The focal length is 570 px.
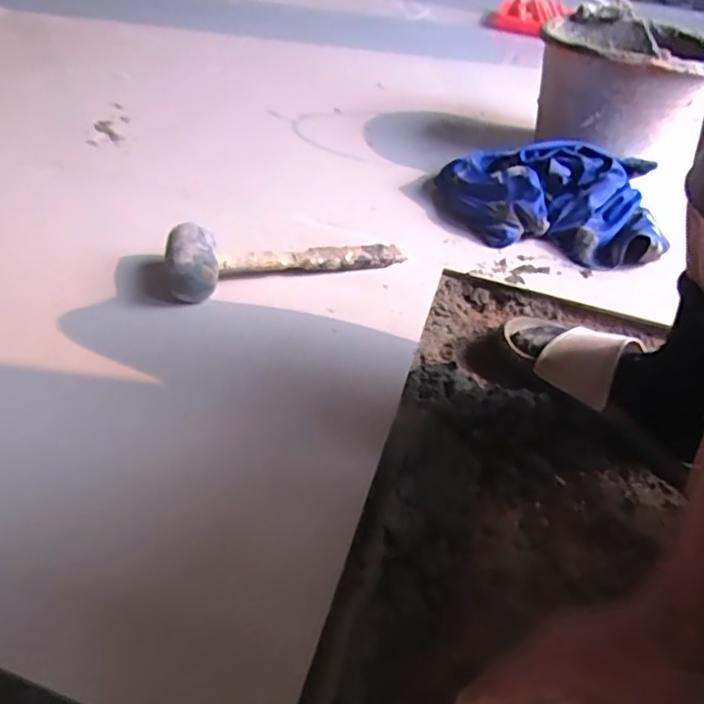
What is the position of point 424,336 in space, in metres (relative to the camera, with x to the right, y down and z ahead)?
(0.085, -0.016, 0.692)

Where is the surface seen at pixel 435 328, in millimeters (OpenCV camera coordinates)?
(99, -27, 702)

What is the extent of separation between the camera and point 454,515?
51.1cm

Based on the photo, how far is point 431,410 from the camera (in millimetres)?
584

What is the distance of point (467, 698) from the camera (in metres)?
0.330

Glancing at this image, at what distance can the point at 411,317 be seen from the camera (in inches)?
27.08

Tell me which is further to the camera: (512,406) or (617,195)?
(617,195)

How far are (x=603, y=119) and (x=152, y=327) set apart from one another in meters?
0.736

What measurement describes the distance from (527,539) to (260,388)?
0.978ft

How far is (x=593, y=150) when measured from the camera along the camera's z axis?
32.71 inches

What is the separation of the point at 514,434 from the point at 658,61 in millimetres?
593

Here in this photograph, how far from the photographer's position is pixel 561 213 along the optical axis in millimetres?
824

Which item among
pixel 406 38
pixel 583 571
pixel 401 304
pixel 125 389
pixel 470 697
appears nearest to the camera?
pixel 470 697

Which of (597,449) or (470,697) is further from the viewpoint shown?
(597,449)

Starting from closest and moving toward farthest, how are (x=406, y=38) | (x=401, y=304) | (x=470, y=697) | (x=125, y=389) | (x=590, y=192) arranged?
(x=470, y=697) → (x=125, y=389) → (x=401, y=304) → (x=590, y=192) → (x=406, y=38)

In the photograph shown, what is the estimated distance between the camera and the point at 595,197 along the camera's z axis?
0.809m

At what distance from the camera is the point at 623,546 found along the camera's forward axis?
20.60 inches

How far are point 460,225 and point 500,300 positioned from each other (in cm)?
14.2

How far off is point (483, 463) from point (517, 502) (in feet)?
0.160

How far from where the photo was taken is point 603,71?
2.876 feet

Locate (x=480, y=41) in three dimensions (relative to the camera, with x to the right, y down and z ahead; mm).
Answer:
(348, -844, 1646)

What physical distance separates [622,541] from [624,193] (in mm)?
534

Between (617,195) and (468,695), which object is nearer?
(468,695)
